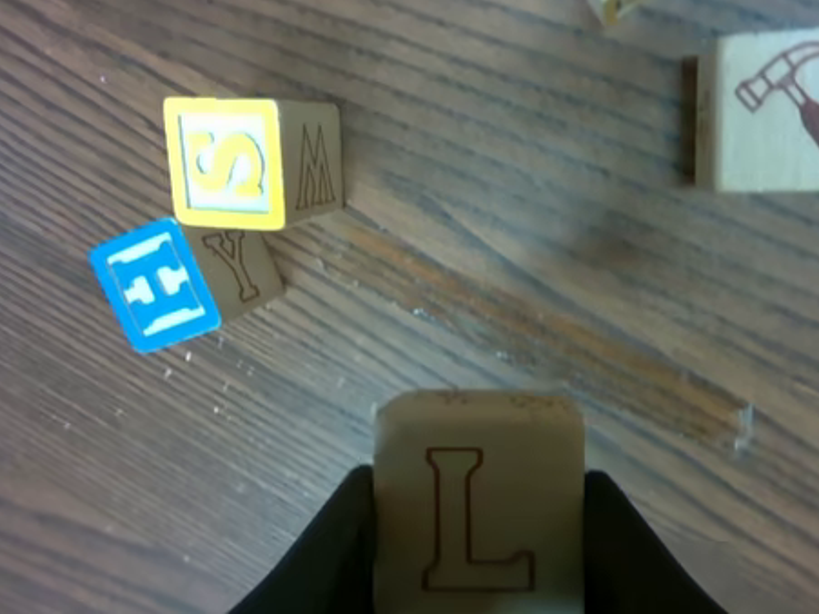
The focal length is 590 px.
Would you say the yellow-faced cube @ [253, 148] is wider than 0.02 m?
Yes
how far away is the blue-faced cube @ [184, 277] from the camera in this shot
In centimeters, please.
Estimated at 15 cm.
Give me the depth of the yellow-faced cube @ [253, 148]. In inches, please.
About 5 in.
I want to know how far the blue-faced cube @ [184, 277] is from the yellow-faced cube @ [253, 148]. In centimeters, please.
I get 4 cm.
